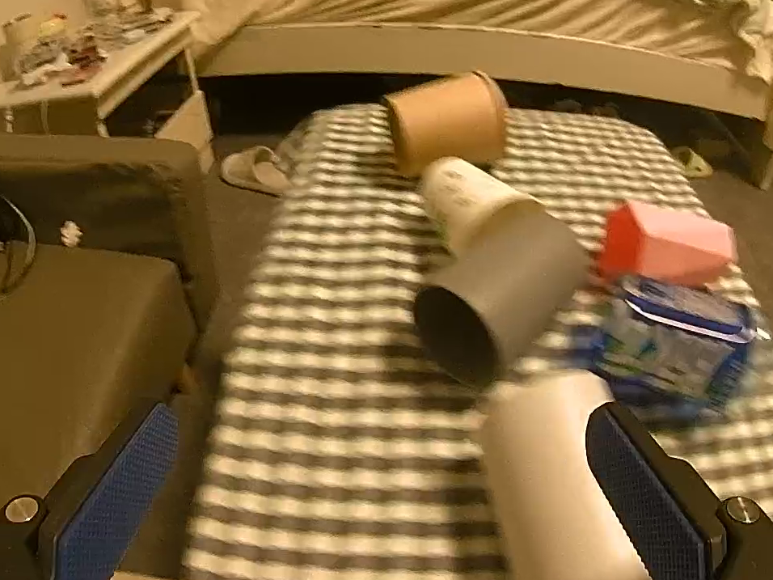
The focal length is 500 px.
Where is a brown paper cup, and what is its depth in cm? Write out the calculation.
Position in the image: (448, 122)
Opposite edges: (392, 135), (507, 114)
Span in pixels = sqrt((507 - 392)^2 + (135 - 114)^2) = 117 px
Physical span: about 9.8 cm
Depth = focal length * physical span / span in pixels = 500 * 9.8 / 117 = 41.9 cm
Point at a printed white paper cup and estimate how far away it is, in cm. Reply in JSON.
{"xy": [468, 195], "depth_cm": 32.3}
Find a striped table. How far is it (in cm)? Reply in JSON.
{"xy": [351, 518], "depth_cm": 22.9}
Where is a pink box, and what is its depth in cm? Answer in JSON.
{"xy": [670, 243], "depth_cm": 29.7}
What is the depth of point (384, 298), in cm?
33.8
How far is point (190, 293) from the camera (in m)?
0.741
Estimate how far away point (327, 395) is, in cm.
28.4
